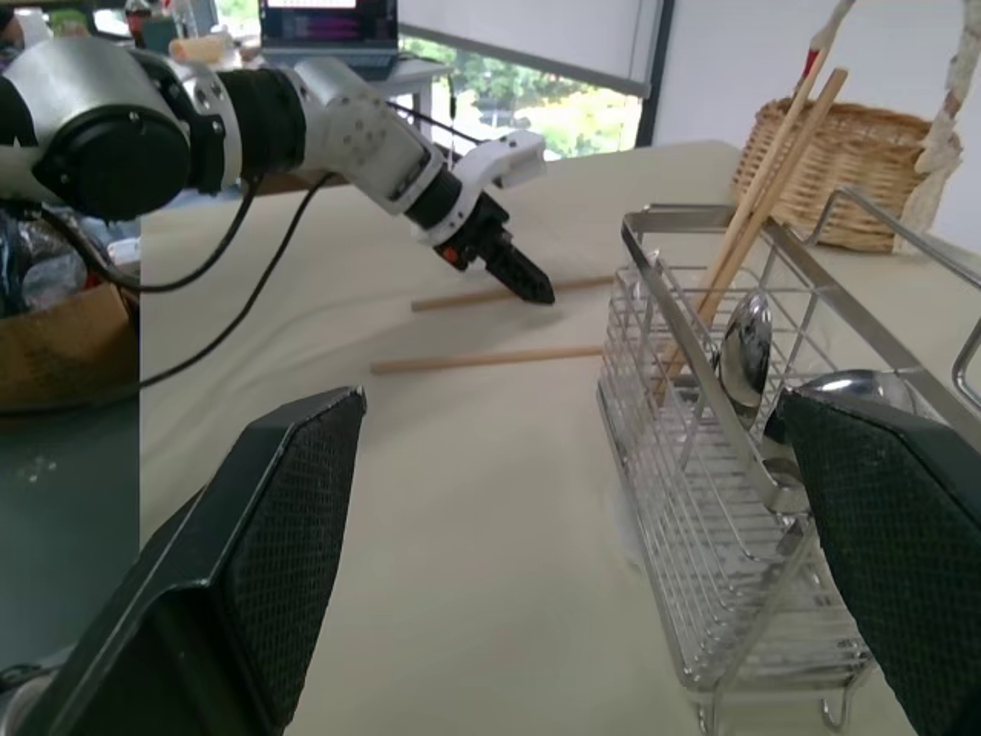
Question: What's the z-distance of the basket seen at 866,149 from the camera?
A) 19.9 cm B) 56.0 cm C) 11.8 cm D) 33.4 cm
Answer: B)

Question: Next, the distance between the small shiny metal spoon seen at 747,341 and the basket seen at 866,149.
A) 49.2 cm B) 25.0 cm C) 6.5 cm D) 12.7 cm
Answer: A)

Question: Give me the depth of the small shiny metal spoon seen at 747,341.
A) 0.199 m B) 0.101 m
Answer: A)

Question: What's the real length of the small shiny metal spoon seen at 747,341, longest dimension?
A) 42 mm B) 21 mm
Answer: A)

